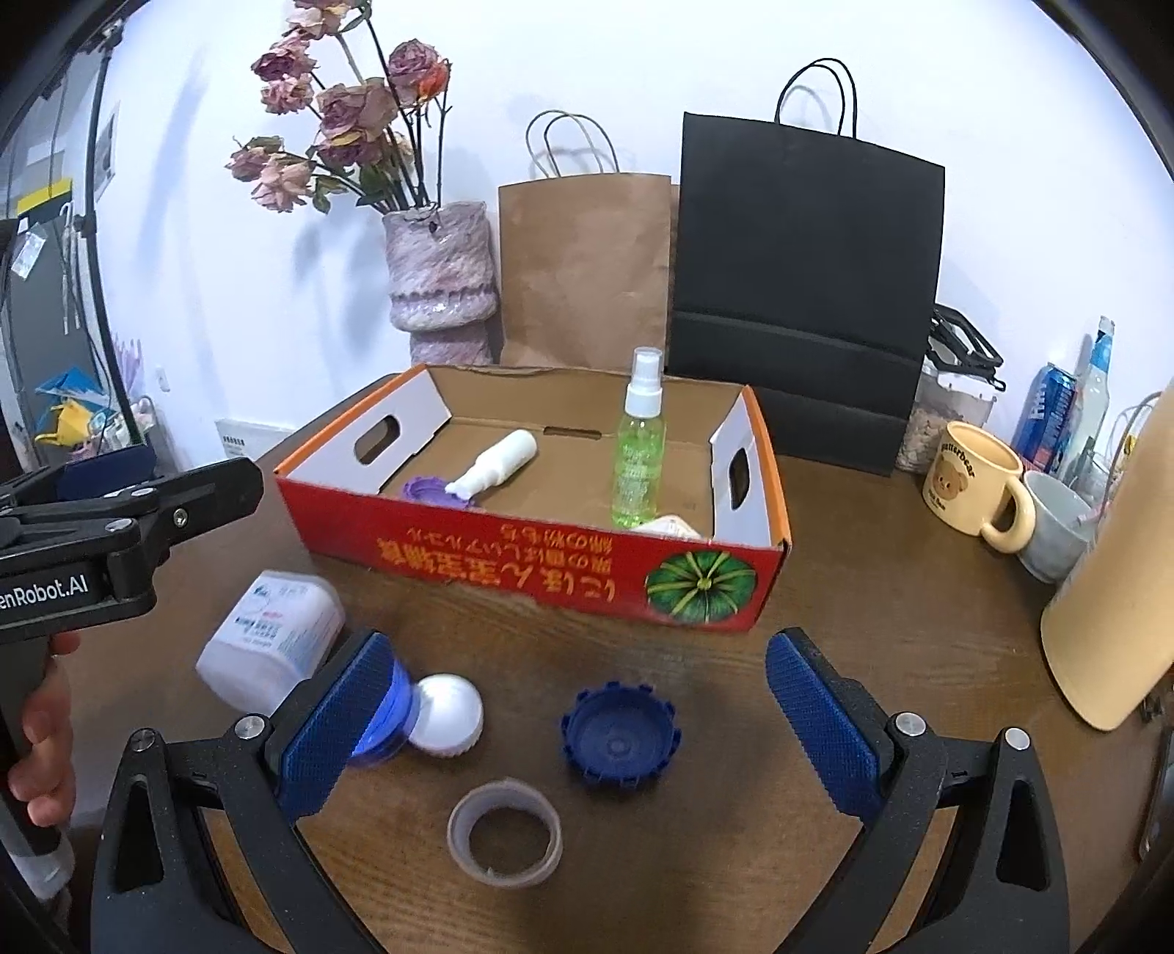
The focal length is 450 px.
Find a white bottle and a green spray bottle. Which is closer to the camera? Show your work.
White bottle: pixel (515, 448), depth ≈ 36.7 cm
Green spray bottle: pixel (642, 425), depth ≈ 27.4 cm
Depths: 27.4 < 36.7
Closer: green spray bottle
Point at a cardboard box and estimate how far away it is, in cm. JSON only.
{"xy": [540, 538], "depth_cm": 22.7}
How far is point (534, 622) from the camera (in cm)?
25.3
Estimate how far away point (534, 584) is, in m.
0.252
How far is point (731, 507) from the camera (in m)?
0.295
